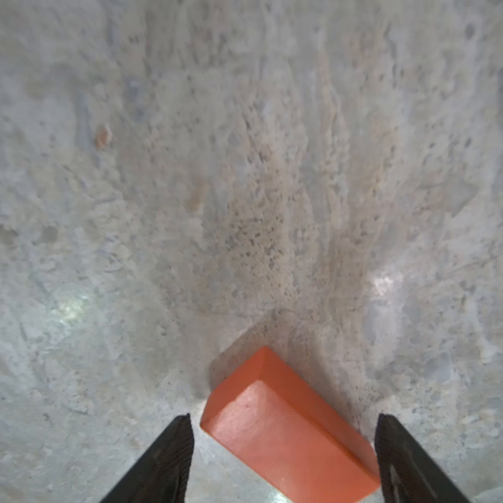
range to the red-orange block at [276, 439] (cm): 9
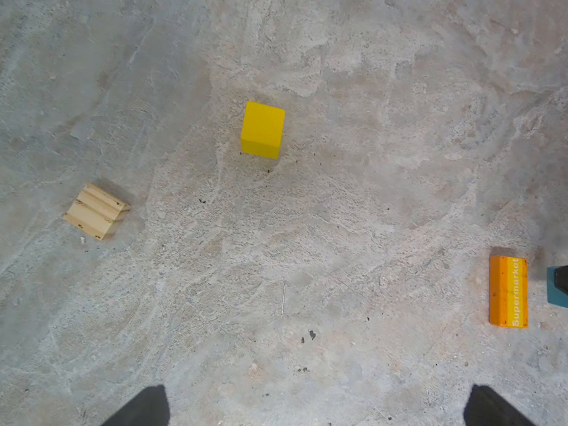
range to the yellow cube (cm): 25
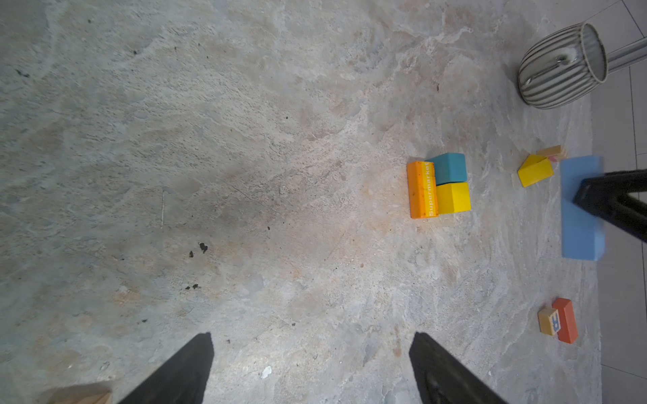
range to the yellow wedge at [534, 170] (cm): 35
